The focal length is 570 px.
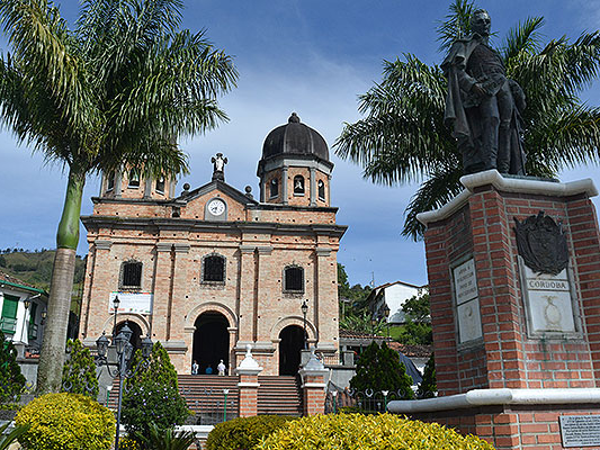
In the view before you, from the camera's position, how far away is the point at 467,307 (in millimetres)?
5258

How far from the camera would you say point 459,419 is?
470 centimetres

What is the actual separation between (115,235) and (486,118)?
23089 mm

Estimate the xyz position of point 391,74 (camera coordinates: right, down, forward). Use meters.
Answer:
(1.85, -3.05, 11.71)

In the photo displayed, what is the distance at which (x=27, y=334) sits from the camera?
31536 mm

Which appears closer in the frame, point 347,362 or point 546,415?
point 546,415

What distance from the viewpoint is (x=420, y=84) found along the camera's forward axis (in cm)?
1144

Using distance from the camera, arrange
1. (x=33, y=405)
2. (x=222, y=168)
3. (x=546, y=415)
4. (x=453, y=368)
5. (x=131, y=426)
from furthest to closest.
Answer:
(x=222, y=168) > (x=131, y=426) > (x=33, y=405) > (x=453, y=368) > (x=546, y=415)

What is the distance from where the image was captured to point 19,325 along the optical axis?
30568 millimetres

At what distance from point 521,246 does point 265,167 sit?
1023 inches

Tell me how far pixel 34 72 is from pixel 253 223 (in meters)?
17.7

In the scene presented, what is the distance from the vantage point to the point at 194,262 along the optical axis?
1052 inches

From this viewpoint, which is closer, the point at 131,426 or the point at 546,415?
the point at 546,415

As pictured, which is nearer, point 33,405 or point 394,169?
point 33,405

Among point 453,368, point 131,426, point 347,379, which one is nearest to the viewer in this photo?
point 453,368

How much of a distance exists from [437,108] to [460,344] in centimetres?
705

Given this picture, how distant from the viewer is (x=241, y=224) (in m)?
27.3

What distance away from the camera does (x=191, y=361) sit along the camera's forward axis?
25.2 m

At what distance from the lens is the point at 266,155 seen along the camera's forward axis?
101 feet

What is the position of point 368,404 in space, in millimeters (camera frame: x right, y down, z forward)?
(1863, 4878, 15657)

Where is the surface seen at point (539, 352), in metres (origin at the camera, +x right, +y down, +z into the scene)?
(1.99, 1.06, 4.82)

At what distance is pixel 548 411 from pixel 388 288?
5120cm

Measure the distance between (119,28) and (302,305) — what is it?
1717 cm
